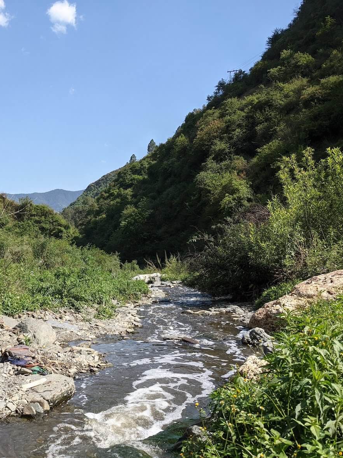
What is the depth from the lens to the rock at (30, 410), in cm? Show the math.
Edge pixels: (22, 411), (40, 410)
Real size across the view: about 24.9 cm
Apparent size = sqrt((40 - 22)^2 + (411 - 410)^2) = 18 px
Focal length: about 360 px
Depth = focal length * real size / apparent size = 360 * 24.9 / 18 = 498.0 cm
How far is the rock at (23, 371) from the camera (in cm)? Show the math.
Edge pixels: (16, 371), (32, 371)
Real size across the view: about 25.2 cm
Apparent size = 32 - 16 = 16 px
Depth = focal length * real size / apparent size = 360 * 25.2 / 16 = 567.0 cm
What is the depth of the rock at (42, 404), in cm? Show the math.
Edge pixels: (32, 399), (49, 410)
Real size across the view: about 28.4 cm
Apparent size = sqrt((49 - 32)^2 + (410 - 399)^2) = 20 px
Depth = focal length * real size / apparent size = 360 * 28.4 / 20 = 511.2 cm
